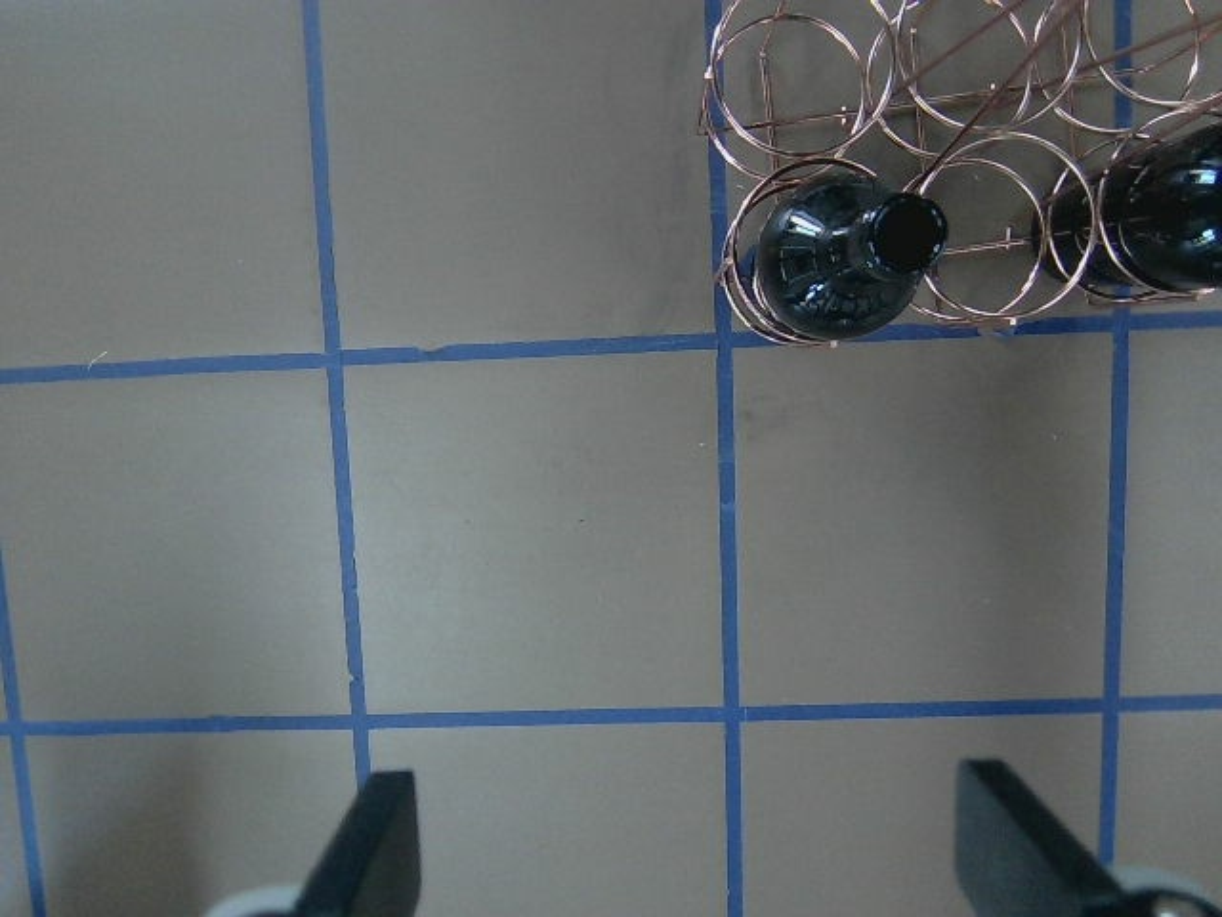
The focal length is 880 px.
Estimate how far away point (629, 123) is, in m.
0.531
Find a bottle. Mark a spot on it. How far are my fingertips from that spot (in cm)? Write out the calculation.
Where the fingertips would meet: pixel (681, 784), depth ≈ 16.0 cm
Bottle: pixel (821, 256), depth ≈ 36.4 cm
Forward = object depth - fingertip depth = 36.4 - 16.0 = 20.4 cm
Right of the fingertips ≈ 7.2 cm
Down from the fingertips ≈ -14.1 cm
Distance = sqrt(forward^2 + right^2 + down^2) = sqrt(20.4^2 + 7.2^2 + (-14.1)^2) = 25.8 cm
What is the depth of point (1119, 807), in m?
0.565
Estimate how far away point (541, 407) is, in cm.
55.3
